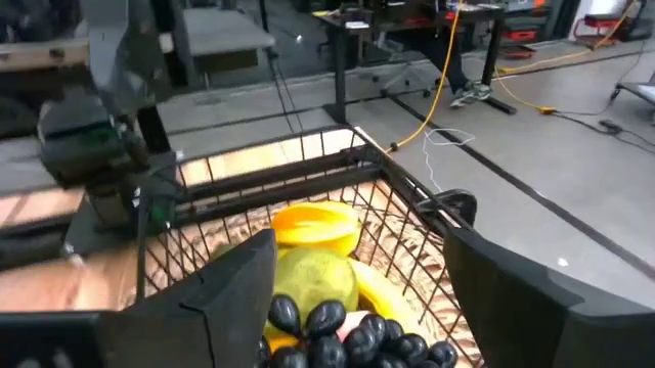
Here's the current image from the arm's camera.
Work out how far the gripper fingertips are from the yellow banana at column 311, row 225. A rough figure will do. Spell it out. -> Twenty-four centimetres
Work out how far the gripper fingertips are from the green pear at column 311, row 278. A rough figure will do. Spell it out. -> Sixteen centimetres
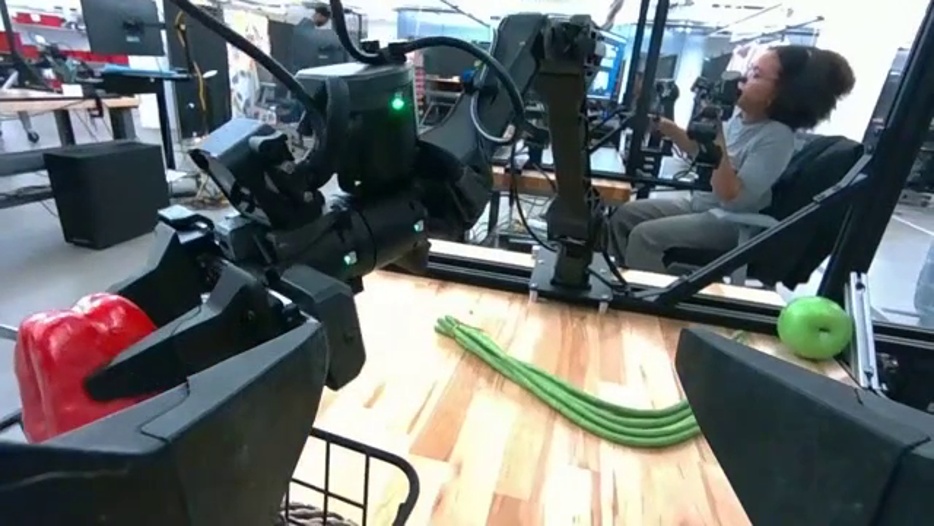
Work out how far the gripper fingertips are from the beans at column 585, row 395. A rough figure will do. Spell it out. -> Forty-two centimetres
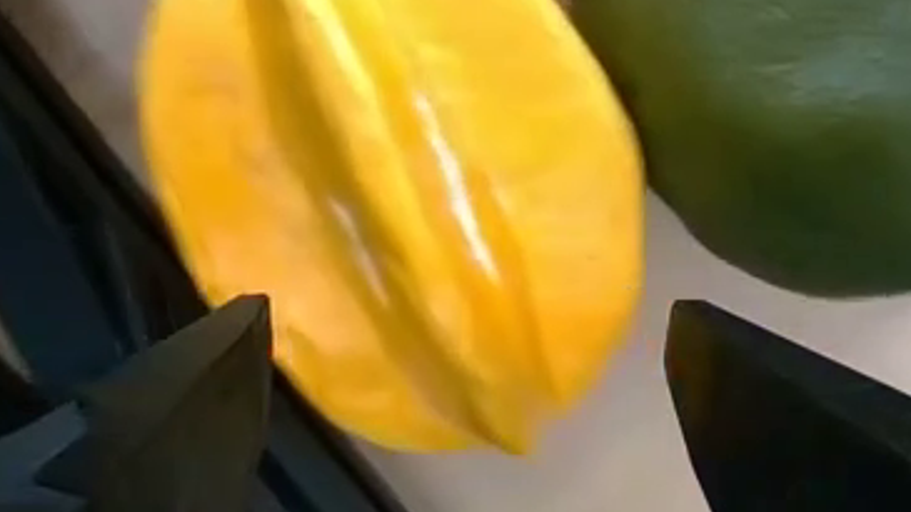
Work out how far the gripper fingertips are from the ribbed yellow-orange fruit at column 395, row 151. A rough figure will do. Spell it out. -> Three centimetres
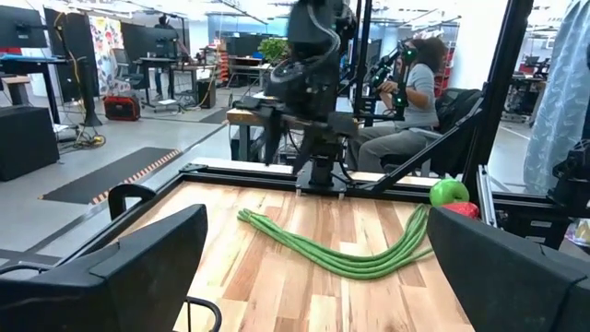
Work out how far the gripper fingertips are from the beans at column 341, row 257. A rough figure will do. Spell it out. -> Forty-two centimetres
